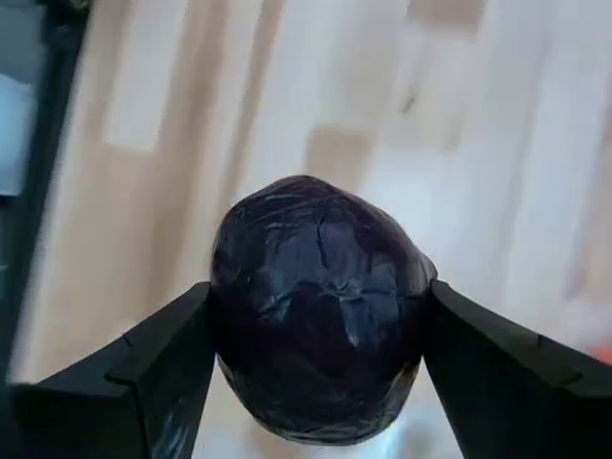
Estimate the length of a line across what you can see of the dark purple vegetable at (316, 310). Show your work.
Actual span ~ 4.8 cm
Edges: (211, 292), (422, 330)
Apparent span = sqrt((422 - 211)**2 + (330 - 292)**2) = 214 px
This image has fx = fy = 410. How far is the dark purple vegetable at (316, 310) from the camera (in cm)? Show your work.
Distance from the camera = focal length * actual span / apparent span = 410 * 4.8 / 214 = 9.2 cm
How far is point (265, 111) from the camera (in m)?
0.247
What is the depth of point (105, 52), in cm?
24.4
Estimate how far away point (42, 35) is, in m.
0.242
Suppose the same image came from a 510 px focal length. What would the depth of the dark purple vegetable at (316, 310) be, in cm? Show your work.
Distance from the camera = focal length * actual span / apparent span = 510 * 4.8 / 214 = 11.4 cm
